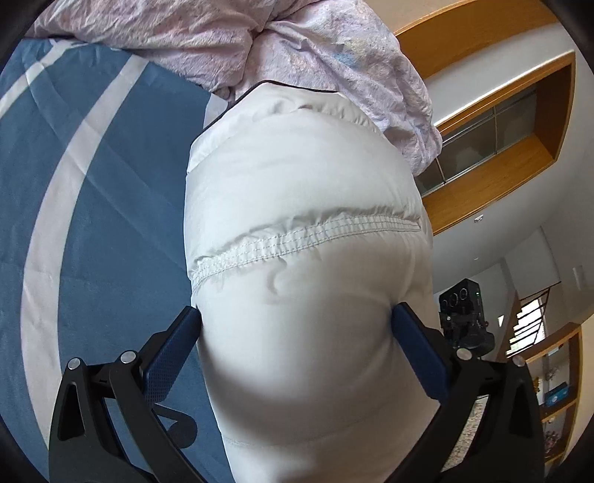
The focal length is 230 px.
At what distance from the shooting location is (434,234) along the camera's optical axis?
1400mm

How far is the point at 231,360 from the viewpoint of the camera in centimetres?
8.6

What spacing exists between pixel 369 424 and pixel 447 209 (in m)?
1.639

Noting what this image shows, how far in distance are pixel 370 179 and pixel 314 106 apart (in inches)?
2.28

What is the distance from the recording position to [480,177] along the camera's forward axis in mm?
1170

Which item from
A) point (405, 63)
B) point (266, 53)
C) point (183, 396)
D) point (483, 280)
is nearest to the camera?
point (183, 396)

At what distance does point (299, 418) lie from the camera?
7.5 centimetres

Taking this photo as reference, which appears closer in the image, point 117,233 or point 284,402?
point 284,402

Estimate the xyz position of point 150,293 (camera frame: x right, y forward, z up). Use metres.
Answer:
(-0.092, 0.120, -0.033)

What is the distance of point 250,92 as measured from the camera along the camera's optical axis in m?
0.132

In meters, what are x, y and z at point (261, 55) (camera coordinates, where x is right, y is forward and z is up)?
(-0.051, 0.253, 0.273)

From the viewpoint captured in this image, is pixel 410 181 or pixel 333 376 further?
pixel 410 181

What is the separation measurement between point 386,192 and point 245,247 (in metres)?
0.078

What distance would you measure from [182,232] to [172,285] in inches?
1.67

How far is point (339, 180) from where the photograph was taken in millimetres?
106

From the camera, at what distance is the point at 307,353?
0.274 feet

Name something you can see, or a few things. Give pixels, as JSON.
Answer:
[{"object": "wooden-framed cabinet", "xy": [494, 123]}, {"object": "bed", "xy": [93, 208]}, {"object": "crumpled lilac duvet", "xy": [290, 41]}, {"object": "stand", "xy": [464, 316]}]

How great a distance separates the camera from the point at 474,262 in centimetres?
248.6
